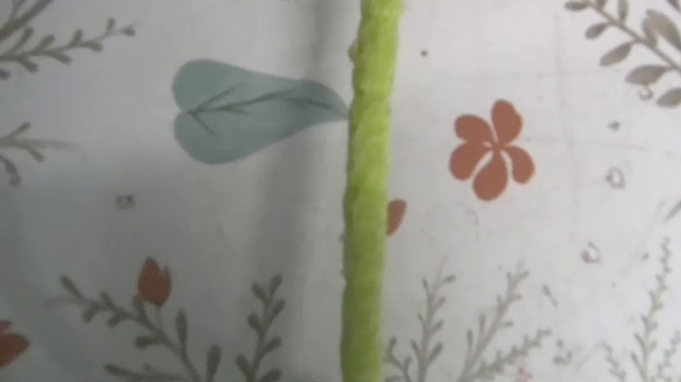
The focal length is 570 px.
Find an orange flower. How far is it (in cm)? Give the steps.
Location: (486, 137)
Endpoints: (473, 115), (505, 188)
Apparent span = √((505 - 473)² + (188 - 115)²) = 80 px
Actual span ≈ 1.4 cm
Depth = focal length · actual span / apparent span = 570 · 1.4 / 80 = 10.0 cm
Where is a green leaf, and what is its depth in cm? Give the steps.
Location: (243, 109)
Endpoints: (248, 155), (265, 74)
Apparent span = √((265 - 248)² + (155 - 74)²) = 83 px
Actual span ≈ 1.4 cm
Depth = focal length · actual span / apparent span = 570 · 1.4 / 83 = 9.6 cm
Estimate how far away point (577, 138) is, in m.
0.11
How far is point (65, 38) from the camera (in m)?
0.10
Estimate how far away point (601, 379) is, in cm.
10.4
